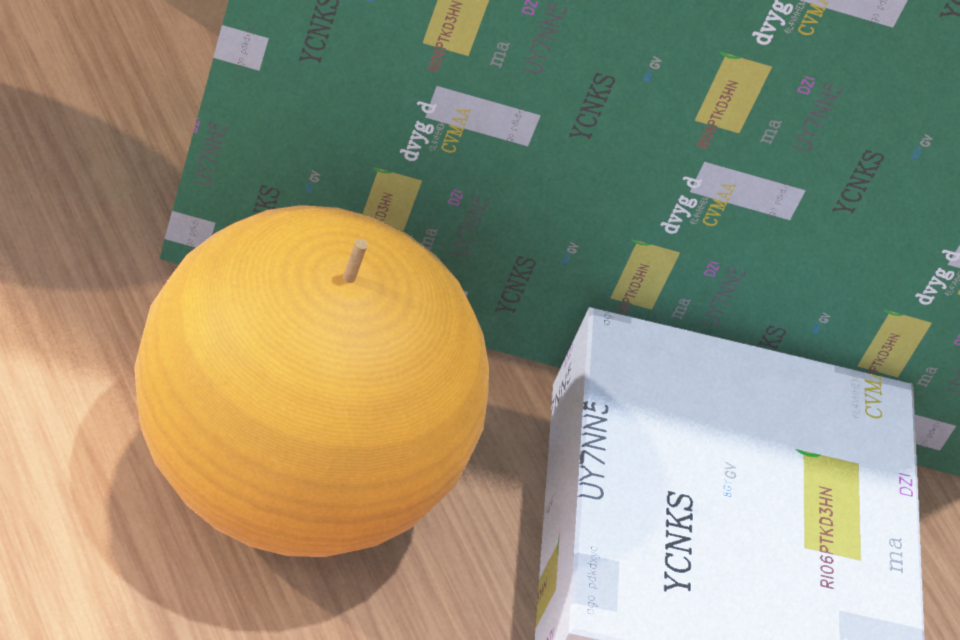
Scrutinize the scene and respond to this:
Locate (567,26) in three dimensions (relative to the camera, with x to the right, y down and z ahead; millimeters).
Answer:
(17, -57, 516)

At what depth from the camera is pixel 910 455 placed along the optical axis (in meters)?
0.565

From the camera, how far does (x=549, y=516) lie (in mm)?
558

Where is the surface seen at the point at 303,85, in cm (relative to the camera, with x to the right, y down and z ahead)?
(-3.6, -4.8, 53.7)

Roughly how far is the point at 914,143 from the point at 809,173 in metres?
0.023

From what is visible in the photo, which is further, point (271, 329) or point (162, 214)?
point (162, 214)

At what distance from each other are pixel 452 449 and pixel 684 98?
84 mm

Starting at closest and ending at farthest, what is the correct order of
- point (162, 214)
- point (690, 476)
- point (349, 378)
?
1. point (349, 378)
2. point (690, 476)
3. point (162, 214)

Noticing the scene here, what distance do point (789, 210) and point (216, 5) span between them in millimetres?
157

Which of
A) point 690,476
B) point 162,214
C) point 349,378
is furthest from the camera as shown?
point 162,214

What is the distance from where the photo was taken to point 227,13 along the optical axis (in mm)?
525

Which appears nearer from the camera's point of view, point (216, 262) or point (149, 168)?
point (216, 262)

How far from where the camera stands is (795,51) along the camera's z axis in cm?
51.4

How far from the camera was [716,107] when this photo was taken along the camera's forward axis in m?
0.528

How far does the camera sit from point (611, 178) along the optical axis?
54.6cm

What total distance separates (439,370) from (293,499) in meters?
0.037

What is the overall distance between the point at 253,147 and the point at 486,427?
81 millimetres

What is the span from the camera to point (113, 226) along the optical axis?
1.919 feet

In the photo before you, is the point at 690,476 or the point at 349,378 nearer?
the point at 349,378

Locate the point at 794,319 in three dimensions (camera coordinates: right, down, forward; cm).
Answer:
(6.8, 0.0, 57.1)

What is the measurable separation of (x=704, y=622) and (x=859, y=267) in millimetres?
86

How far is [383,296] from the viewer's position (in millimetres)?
506

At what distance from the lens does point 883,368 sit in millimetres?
579
